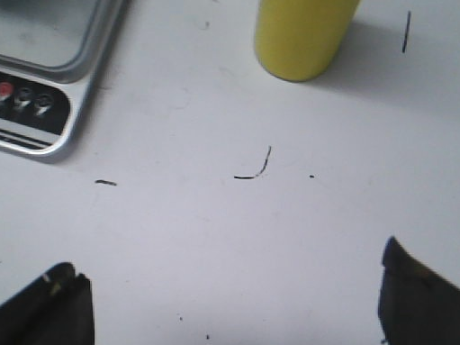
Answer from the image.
finger alignment to the cup seen at (310, 0) - right by 4.4 cm; up by 7.2 cm
end effector to the cup seen at (310, 0) axial - 17.1 cm
fingertip distance (the scale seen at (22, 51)) - 25.9 cm
